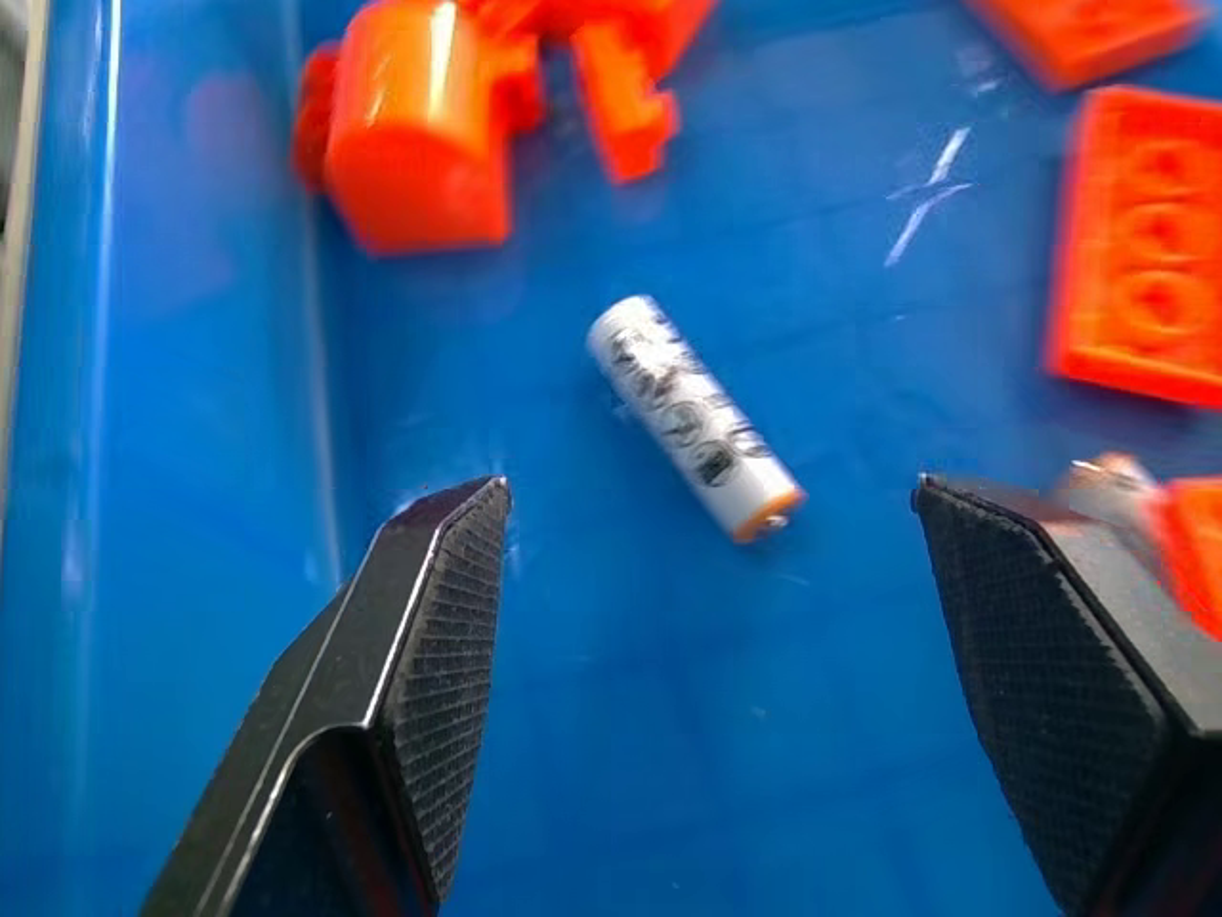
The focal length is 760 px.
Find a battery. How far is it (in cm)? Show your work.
Location: (655, 371)
Endpoints: (608, 310), (778, 529)
Apparent span = √((778 − 608)² + (529 − 310)²) = 277 px
Actual span ≈ 5.0 cm
Depth = focal length × actual span ÷ apparent span = 760 × 5.0 ÷ 277 = 13.7 cm
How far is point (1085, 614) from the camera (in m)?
0.064
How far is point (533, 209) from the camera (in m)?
0.161
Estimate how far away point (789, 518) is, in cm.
13.2
